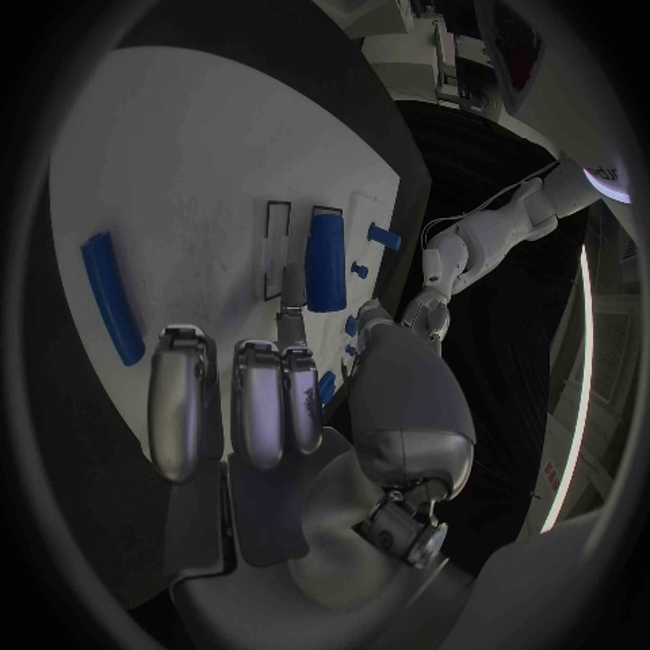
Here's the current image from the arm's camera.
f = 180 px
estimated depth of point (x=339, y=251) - 13.5 centimetres
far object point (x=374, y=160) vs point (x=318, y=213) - point (x=374, y=160)
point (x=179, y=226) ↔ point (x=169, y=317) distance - 4.3 centimetres
